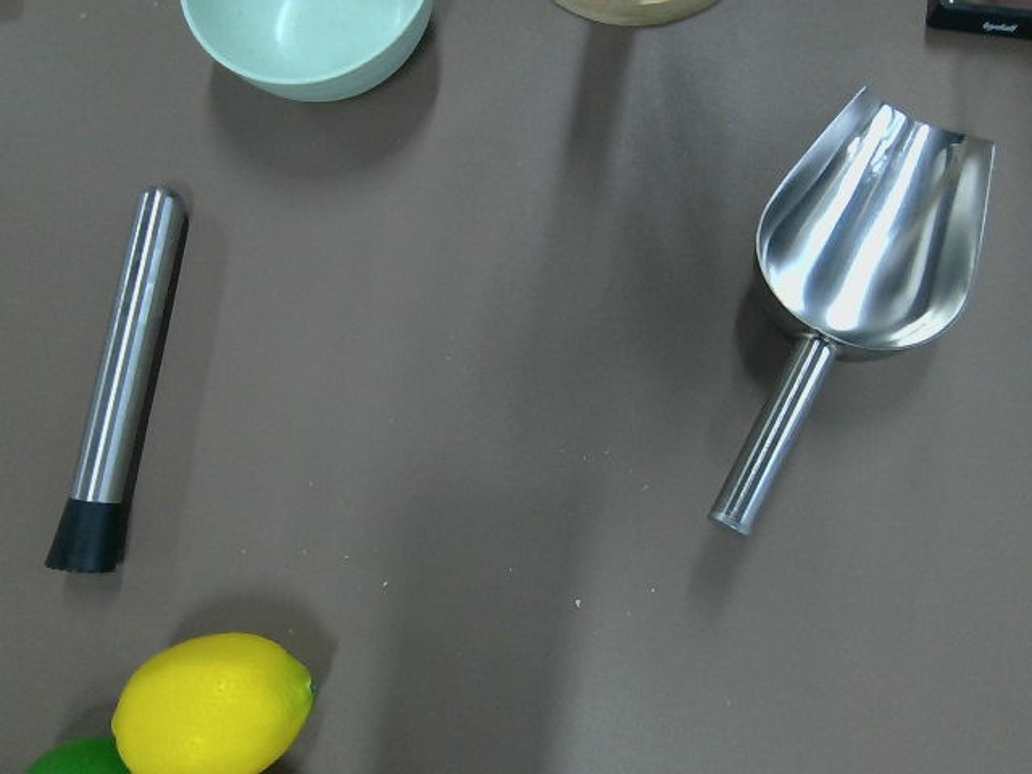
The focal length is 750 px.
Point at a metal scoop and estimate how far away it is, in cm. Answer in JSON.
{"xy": [868, 237], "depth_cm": 35.0}
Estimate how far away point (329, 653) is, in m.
0.38
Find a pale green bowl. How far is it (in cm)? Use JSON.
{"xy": [302, 49], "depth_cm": 42.7}
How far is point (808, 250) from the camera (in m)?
0.34
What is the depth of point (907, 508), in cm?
35.7
